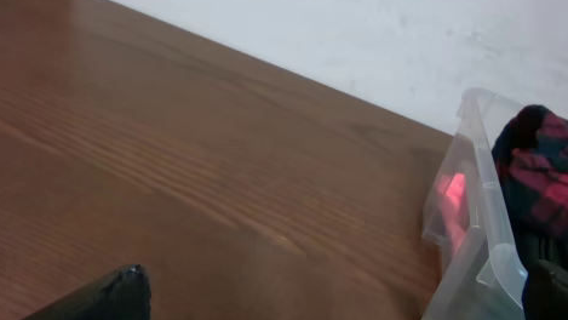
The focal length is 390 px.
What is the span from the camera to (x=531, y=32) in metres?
0.501

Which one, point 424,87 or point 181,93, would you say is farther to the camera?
point 424,87

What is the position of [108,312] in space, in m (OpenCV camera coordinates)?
(-0.037, 0.032, 0.089)

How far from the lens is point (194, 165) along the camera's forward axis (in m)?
0.392

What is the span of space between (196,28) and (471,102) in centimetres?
48.1

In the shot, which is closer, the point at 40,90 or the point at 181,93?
the point at 40,90

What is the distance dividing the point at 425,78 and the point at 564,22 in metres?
0.198

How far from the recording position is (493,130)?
1.208 feet

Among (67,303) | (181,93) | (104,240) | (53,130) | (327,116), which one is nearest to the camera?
(67,303)

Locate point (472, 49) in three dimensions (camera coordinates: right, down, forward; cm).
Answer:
(27.4, -16.1, 53.7)

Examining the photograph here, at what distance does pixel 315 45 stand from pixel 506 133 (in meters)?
0.358

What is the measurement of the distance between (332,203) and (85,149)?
0.234 meters

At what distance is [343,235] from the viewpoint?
0.364 m

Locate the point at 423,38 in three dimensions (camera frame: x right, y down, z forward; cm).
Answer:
(20.5, -17.9, 55.2)

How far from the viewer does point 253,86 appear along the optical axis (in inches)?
21.95

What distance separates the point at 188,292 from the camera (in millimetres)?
283

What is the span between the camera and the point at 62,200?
0.323 m

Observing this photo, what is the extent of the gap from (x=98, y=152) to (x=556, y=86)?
58.6cm

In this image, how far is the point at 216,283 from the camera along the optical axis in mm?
294

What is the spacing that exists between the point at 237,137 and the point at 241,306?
21.0 cm

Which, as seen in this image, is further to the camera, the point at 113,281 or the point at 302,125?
the point at 302,125

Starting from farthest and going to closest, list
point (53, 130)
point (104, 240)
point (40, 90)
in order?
point (40, 90)
point (53, 130)
point (104, 240)

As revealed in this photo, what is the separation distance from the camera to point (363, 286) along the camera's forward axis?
0.322 metres
